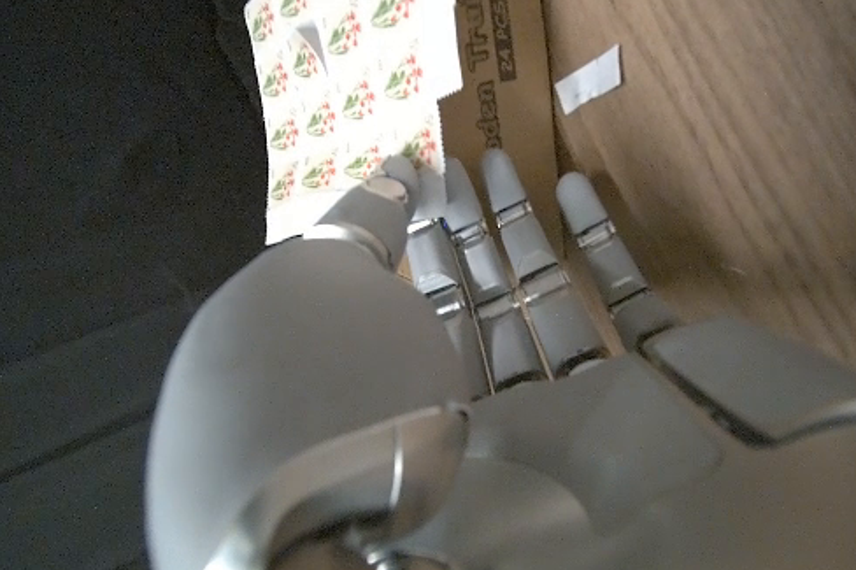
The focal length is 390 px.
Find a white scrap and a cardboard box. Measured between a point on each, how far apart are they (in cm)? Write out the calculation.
White scrap: pixel (586, 81), depth ≈ 16.0 cm
Cardboard box: pixel (518, 41), depth ≈ 16.7 cm
Gap in the image plane ≈ 3.3 cm
Depth gap = 16.7 - 16.0 = 0.7 cm
Distance = √(gap in the image plane² + depth gap²) = √(3.3² + 0.7²) = 3.4 cm
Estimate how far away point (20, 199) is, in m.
0.365
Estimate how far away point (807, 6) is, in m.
0.100
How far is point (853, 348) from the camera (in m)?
0.113
